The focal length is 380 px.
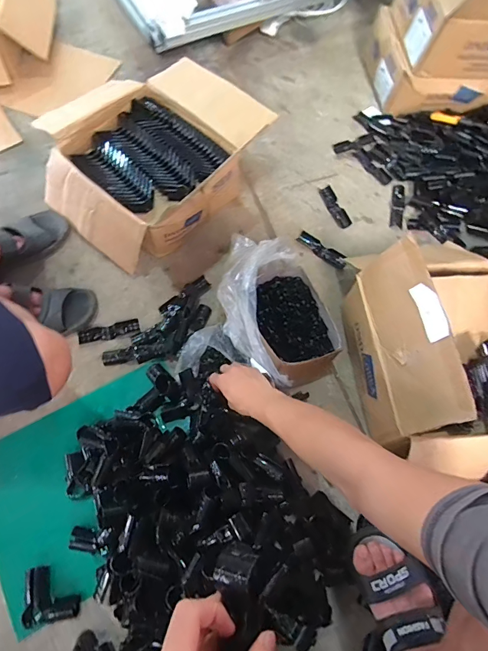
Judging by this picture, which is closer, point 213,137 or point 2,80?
point 213,137

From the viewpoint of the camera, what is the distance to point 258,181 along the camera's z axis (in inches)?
39.19

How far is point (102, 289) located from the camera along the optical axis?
0.838m

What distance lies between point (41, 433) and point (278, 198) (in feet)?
2.451

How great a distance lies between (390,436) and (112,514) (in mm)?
467

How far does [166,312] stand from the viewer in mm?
814

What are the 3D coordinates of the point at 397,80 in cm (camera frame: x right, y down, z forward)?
(39.8, -64.0, 101.8)

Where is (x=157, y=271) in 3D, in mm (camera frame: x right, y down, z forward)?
(-203, -126, 877)

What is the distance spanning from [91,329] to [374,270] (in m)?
0.576

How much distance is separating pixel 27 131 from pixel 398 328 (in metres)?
1.035

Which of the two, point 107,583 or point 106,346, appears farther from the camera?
point 106,346

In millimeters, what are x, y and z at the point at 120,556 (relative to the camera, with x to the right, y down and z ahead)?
(-181, 337, 553)

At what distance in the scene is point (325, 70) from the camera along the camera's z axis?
1.157 m

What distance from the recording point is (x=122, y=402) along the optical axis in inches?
29.20

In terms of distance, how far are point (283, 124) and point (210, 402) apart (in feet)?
2.559

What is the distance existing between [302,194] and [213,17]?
1.937 ft

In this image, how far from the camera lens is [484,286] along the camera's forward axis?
0.766 m

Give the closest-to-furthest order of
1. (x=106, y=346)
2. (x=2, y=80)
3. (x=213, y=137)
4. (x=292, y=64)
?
(x=106, y=346)
(x=213, y=137)
(x=2, y=80)
(x=292, y=64)

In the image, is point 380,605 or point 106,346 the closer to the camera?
point 380,605

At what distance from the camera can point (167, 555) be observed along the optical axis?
1.869 feet

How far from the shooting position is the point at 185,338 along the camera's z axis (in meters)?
0.776

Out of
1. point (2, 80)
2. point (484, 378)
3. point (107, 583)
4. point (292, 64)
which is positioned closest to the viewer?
point (107, 583)

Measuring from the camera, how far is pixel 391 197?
98.0 cm
